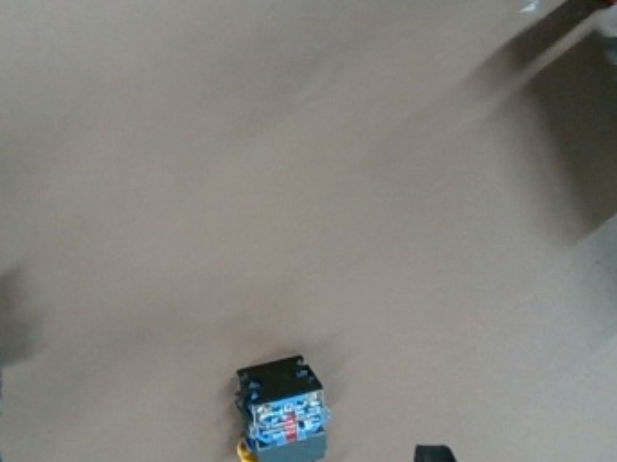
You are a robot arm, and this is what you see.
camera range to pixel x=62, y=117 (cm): 25.0
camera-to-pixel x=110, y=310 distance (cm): 28.7
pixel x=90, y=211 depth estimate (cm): 26.8
